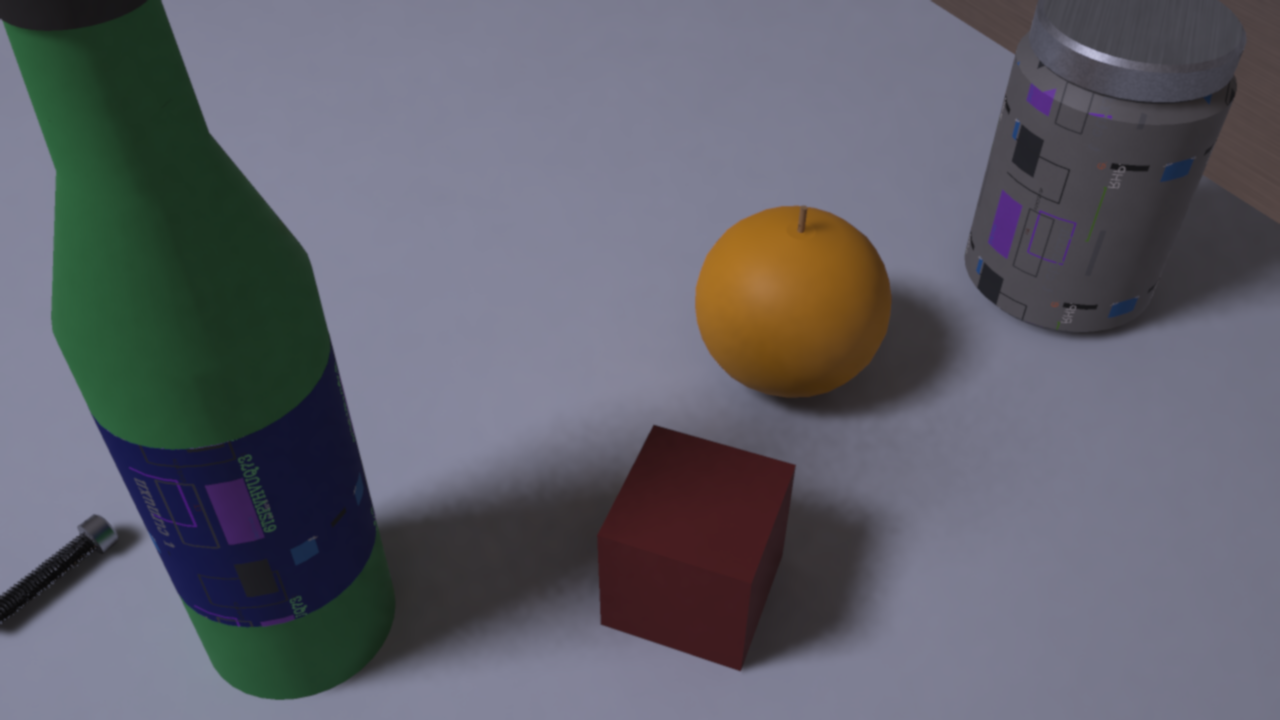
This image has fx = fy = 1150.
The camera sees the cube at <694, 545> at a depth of 33.4 centimetres.
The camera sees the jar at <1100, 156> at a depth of 40.6 centimetres.
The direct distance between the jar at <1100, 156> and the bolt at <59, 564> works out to 37.9 centimetres.
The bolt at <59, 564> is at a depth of 37.6 centimetres.
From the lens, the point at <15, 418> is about 43.3 centimetres away.
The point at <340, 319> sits 47.4 centimetres from the camera.
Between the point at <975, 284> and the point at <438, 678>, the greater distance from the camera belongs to the point at <975, 284>.
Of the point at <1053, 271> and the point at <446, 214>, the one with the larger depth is the point at <446, 214>.
